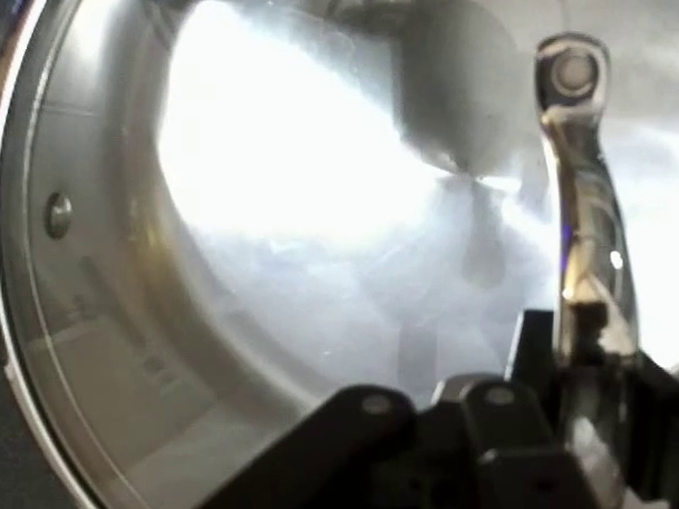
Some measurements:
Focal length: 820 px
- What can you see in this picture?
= round metal vessel, shiny metal piece, black gripper
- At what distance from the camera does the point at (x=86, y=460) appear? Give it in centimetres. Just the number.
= 22.3
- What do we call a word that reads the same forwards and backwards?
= A word that reads the same both ways is called a palindrome.
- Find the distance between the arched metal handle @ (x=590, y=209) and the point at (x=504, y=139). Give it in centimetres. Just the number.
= 15.2
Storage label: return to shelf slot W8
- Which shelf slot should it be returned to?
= slot W8
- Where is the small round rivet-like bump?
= It is on the inside wall of the round metal vessel, at the left.
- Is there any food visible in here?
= No, there is no food in view.
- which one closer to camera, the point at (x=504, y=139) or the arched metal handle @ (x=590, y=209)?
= arched metal handle @ (x=590, y=209)
